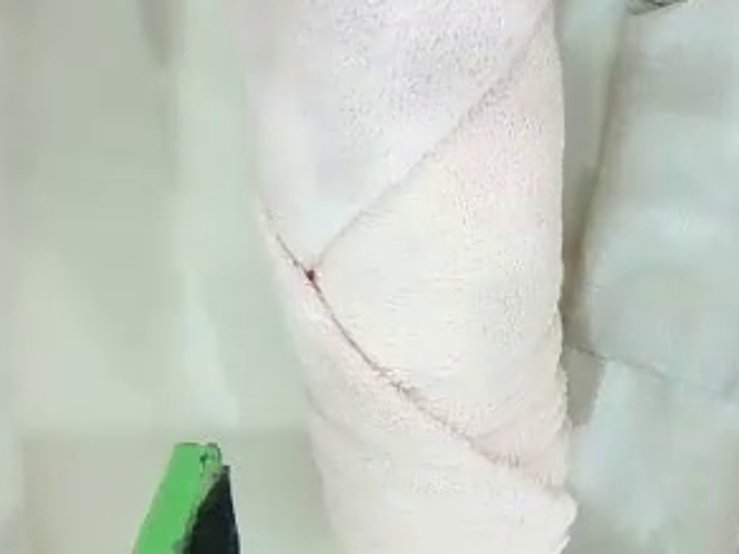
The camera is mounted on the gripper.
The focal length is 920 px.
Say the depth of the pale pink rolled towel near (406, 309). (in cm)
Estimated at 20.8 cm.
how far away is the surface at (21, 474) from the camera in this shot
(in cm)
The depth is 27.1 cm.
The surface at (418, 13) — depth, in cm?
Approximately 17.6 cm.
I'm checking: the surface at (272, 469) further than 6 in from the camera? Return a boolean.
True
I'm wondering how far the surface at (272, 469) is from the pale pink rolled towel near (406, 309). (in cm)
Best guess: 11.4 cm.
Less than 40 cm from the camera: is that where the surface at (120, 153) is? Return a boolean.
True
